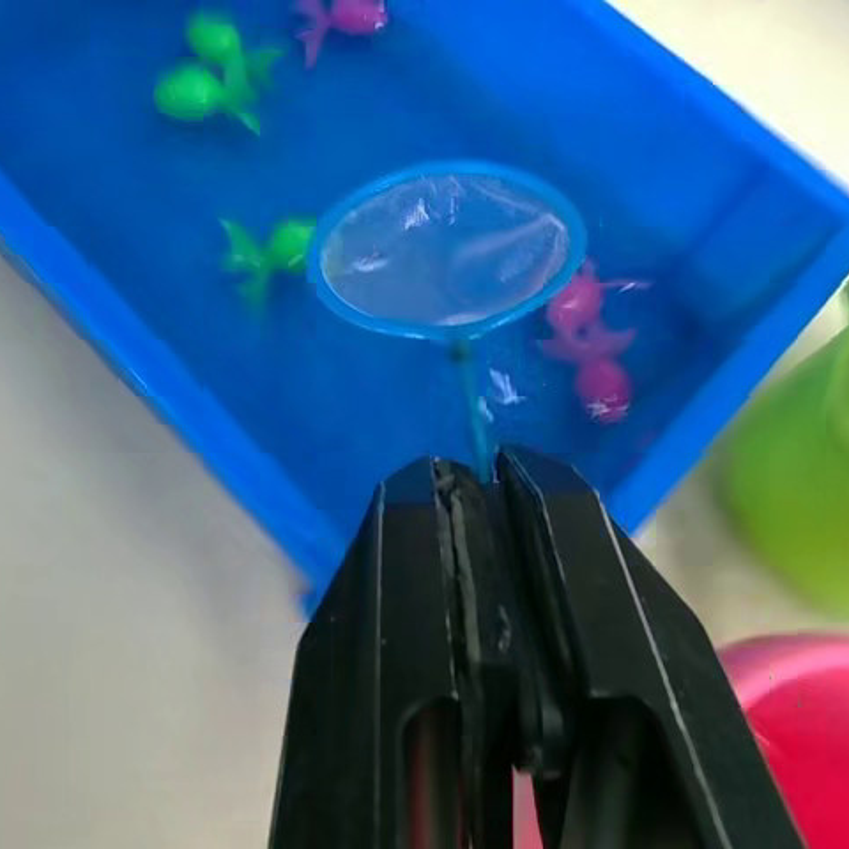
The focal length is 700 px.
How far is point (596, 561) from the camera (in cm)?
6.5
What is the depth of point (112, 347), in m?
0.15
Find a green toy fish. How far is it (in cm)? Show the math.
Pixel: (191, 92)
Opposite edges: (183, 63), (270, 88)
Size in pixels = √((270 − 183)² + (88 − 63)²) = 91 px
Actual size ≈ 3.1 cm
Distance from the camera = focal length × actual size / size in pixels = 700 × 3.1 / 91 = 23.8 cm
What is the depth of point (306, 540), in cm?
14.8
